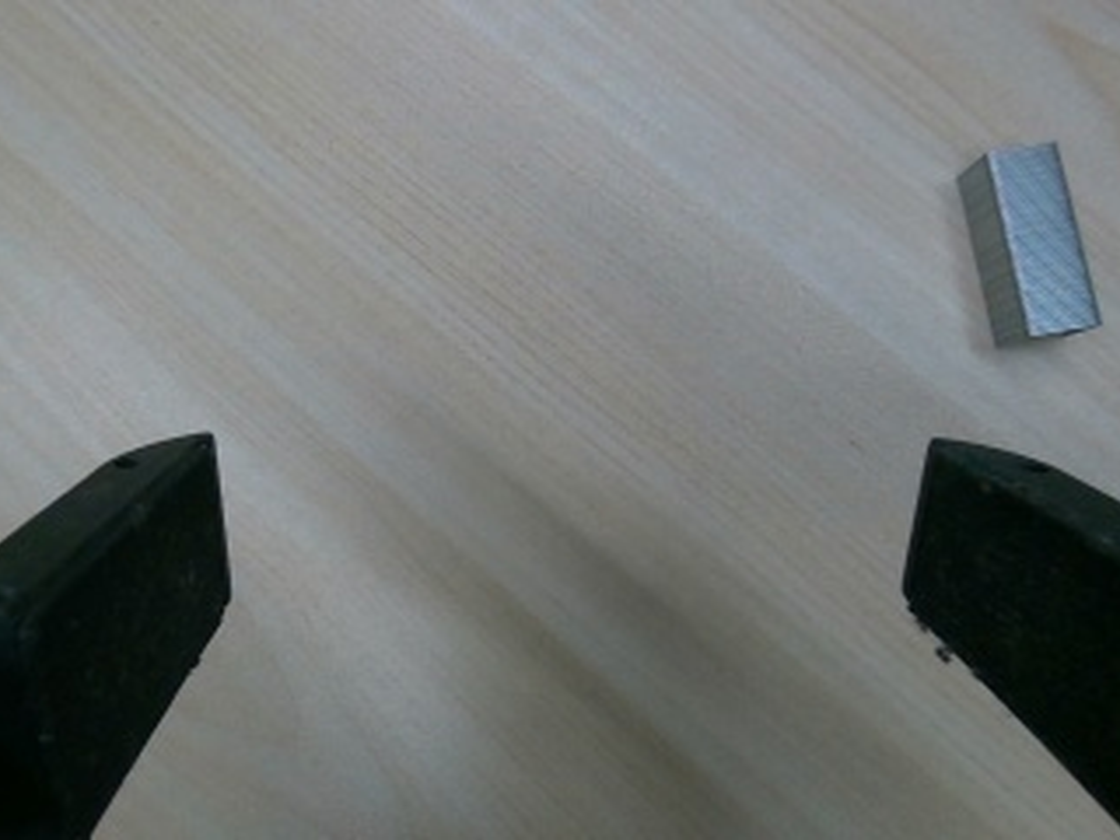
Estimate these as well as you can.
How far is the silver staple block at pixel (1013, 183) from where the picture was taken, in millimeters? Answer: 132 millimeters
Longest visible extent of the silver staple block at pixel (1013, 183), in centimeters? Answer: 3.4 centimeters
